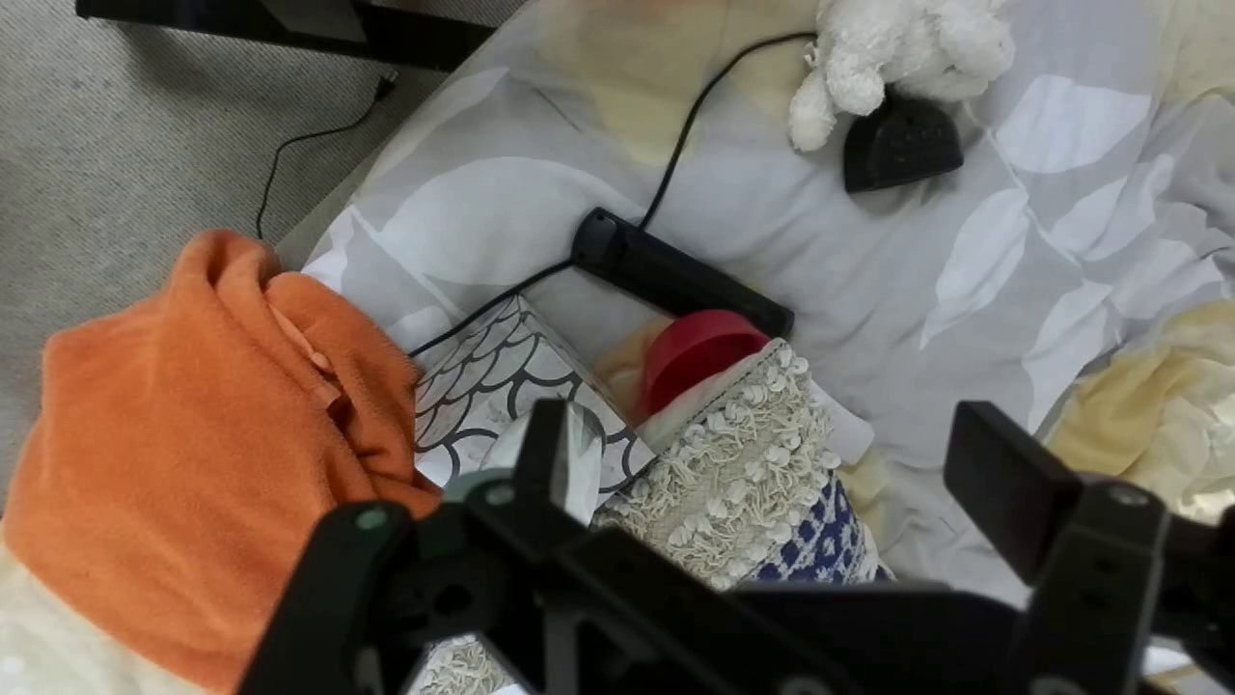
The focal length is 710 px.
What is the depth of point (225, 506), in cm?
47.1
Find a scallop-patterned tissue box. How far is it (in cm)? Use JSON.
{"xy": [502, 377], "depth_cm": 43.4}
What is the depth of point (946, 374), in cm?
67.7
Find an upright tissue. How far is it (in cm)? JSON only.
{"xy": [586, 463], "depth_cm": 42.1}
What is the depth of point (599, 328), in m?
0.578
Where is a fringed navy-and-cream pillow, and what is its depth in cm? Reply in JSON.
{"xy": [742, 473], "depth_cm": 50.4}
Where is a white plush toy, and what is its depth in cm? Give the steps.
Location: (898, 47)
Edge pixels: (807, 76), (1001, 76)
Apparent span = 1001 − 807 = 194 px
Physical span ≈ 15.4 cm
Distance = focal length × physical span ÷ apparent span = 710 × 15.4 ÷ 194 = 56.4 cm
